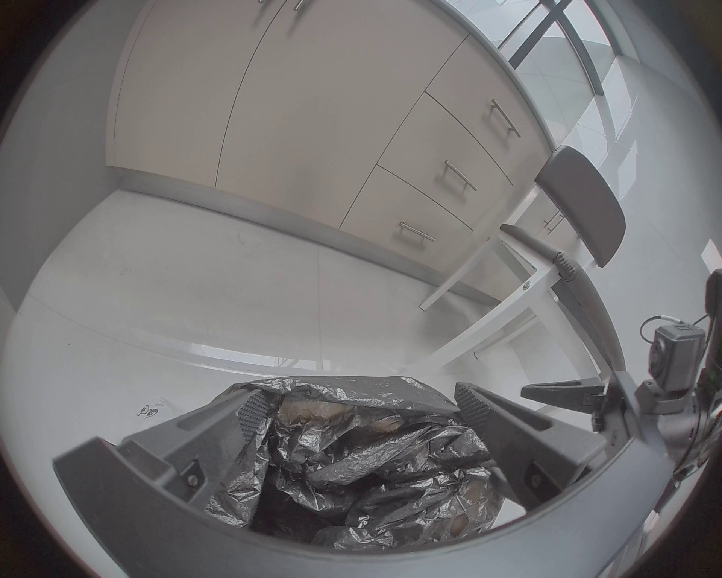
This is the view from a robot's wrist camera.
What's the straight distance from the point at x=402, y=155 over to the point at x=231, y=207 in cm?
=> 52.8 cm.
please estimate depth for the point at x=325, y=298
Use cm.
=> 52.8 cm.
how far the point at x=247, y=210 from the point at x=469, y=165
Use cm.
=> 68.8 cm.
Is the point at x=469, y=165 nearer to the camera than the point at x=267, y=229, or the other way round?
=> The point at x=469, y=165.
